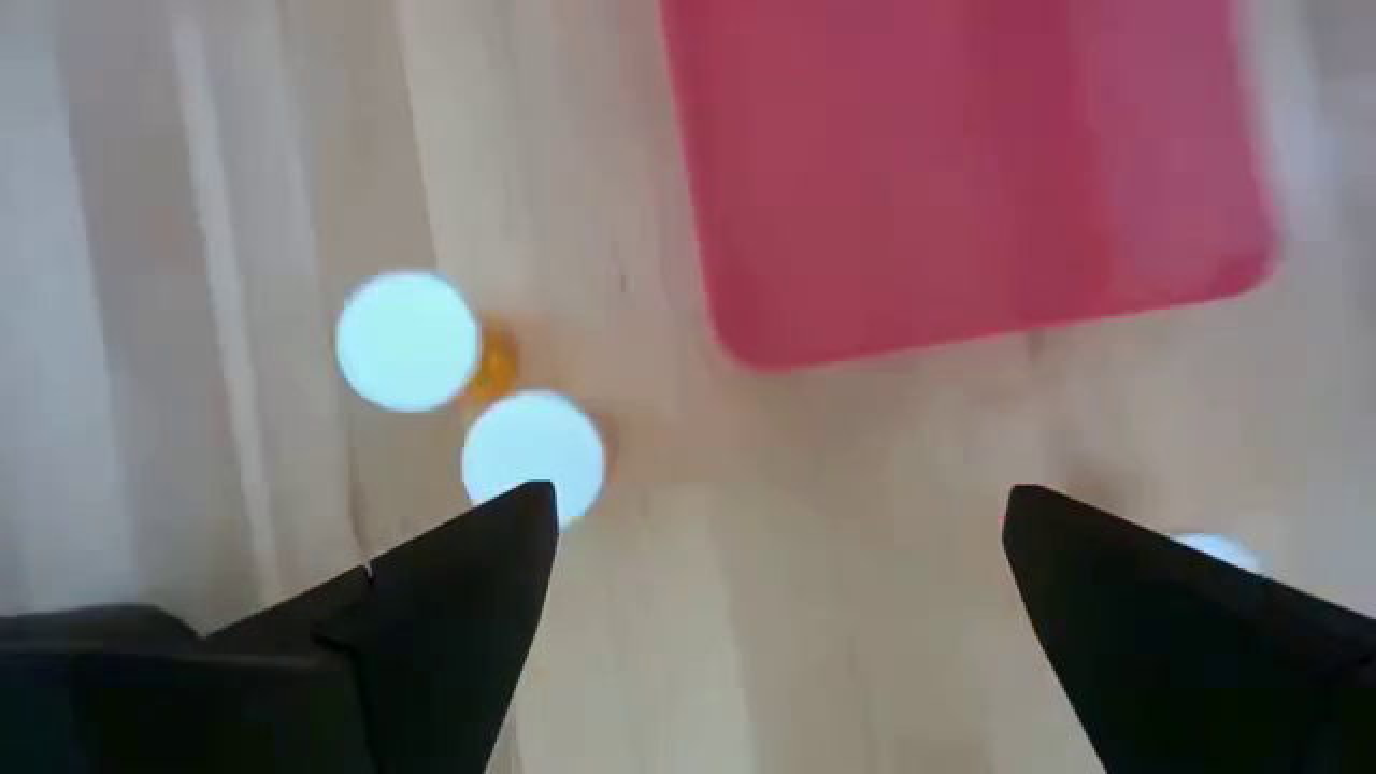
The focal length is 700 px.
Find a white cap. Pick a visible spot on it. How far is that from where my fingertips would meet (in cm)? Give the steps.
Where the fingertips would meet: pixel (758, 515), depth ≈ 11.0 cm
White cap: pixel (532, 441), depth ≈ 21.7 cm
Forward = object depth - fingertip depth = 21.7 - 11.0 = 10.7 cm
Right of the fingertips ≈ -6.0 cm
Down from the fingertips ≈ -0.4 cm
Distance = √(forward² + right² + down²) = √(10.7² + (-6.0)² + (-0.4)²) = 12.3 cm
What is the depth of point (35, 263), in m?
0.284
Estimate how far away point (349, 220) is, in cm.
28.6
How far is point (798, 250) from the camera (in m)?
0.288
